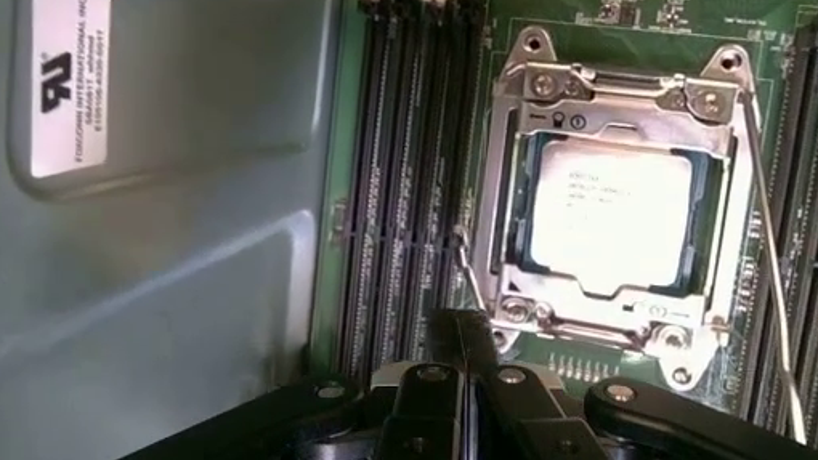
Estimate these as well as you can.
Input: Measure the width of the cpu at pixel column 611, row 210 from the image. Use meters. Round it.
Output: About 0.04 m
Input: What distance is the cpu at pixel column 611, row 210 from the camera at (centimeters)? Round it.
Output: About 18 cm
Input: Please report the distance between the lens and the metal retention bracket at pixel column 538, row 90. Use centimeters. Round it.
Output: About 19 cm
